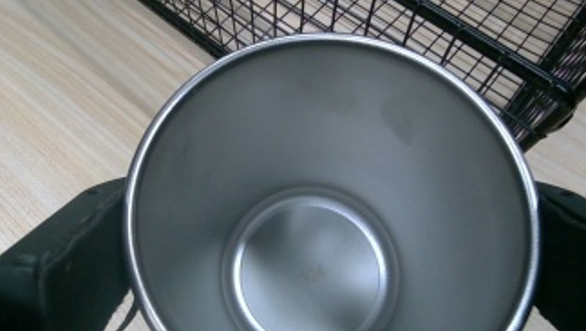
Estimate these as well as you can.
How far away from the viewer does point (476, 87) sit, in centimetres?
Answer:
21.7 centimetres
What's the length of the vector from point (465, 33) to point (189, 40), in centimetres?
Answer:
17.0 centimetres
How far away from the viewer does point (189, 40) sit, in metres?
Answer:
0.231 metres
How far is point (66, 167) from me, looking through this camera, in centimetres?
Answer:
19.6 centimetres
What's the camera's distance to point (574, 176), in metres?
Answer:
0.198 metres
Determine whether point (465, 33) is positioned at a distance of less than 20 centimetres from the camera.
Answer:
yes
